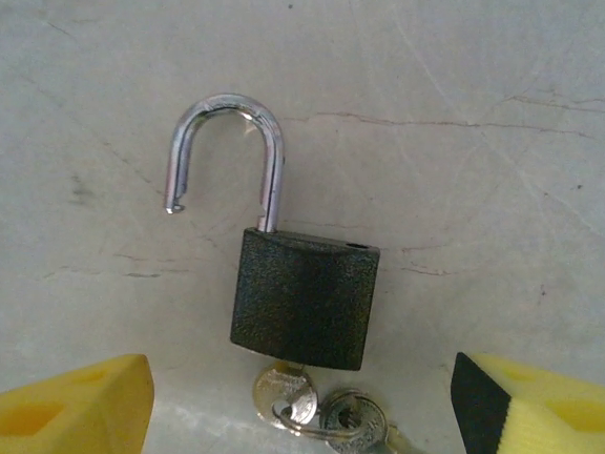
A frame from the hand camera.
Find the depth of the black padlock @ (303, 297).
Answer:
0.094 meters
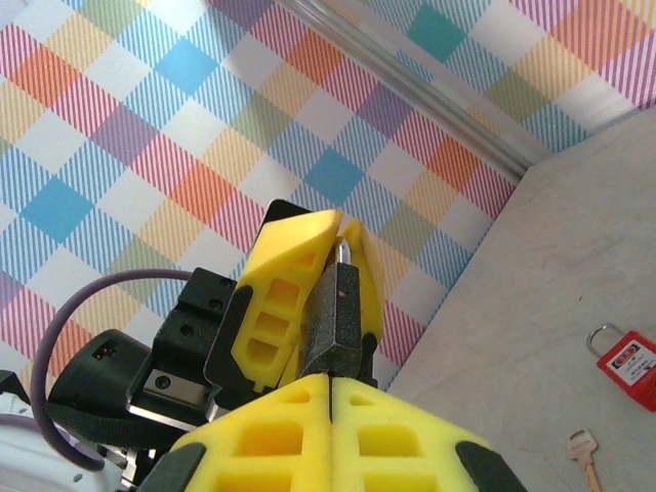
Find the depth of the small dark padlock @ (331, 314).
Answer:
0.103 meters
